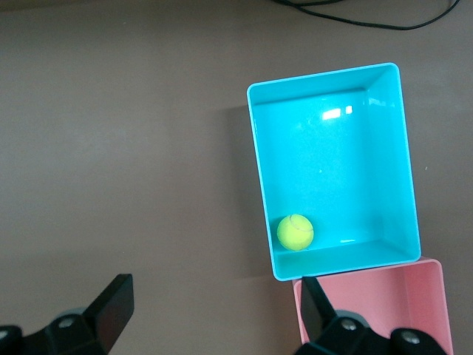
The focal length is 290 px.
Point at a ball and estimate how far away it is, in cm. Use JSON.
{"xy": [295, 231], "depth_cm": 50.6}
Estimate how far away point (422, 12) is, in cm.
53.8
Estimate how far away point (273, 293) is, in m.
0.569
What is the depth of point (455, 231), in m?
0.555
